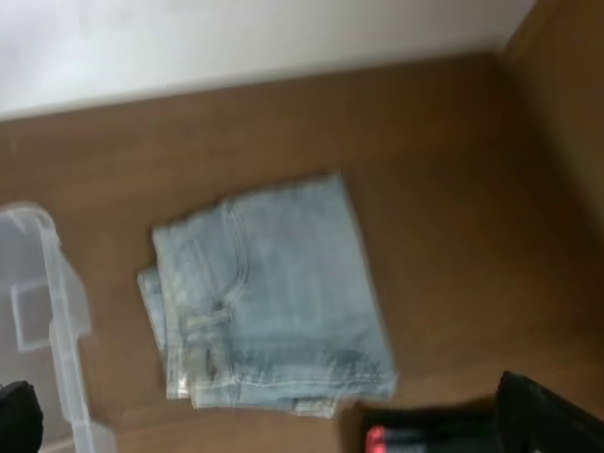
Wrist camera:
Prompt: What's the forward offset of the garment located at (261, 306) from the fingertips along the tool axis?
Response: Approx. 31.2 cm

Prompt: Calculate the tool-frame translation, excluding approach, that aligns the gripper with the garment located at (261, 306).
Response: Right by 0.9 cm; down by 17.3 cm

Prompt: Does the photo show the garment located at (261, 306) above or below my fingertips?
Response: Above

